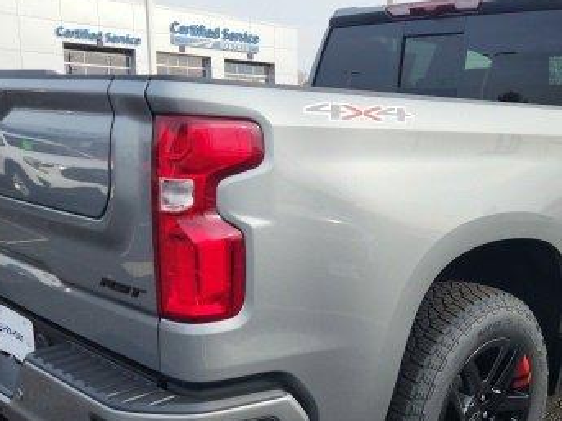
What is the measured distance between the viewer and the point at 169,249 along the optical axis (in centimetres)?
167

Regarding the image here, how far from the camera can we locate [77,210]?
1913mm

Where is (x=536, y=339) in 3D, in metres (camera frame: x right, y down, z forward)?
(0.86, 0.43, 2.37)

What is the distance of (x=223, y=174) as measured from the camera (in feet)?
5.46

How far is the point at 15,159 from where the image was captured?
2155 mm

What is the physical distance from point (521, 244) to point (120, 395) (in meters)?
1.40

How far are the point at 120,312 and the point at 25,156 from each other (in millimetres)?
572

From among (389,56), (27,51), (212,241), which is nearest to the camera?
(212,241)

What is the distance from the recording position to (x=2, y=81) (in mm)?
2223

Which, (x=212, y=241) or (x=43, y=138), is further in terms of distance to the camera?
(x=43, y=138)

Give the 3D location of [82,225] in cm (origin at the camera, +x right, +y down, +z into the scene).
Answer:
(-49, 4, 189)

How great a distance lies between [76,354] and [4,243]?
0.55 metres

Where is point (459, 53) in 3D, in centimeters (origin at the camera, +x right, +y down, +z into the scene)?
(81, -71, 328)

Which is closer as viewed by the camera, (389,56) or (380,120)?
(380,120)

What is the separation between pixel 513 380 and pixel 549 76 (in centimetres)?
130

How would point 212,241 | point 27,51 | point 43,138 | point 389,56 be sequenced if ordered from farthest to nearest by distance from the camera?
1. point 27,51
2. point 389,56
3. point 43,138
4. point 212,241

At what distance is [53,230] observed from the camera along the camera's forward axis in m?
2.04

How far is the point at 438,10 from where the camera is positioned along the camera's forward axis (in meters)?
3.34

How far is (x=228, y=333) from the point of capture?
5.46 feet

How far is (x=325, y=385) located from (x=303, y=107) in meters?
0.69

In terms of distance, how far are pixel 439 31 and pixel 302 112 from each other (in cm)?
184

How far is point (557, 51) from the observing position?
115 inches

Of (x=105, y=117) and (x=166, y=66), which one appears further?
(x=166, y=66)
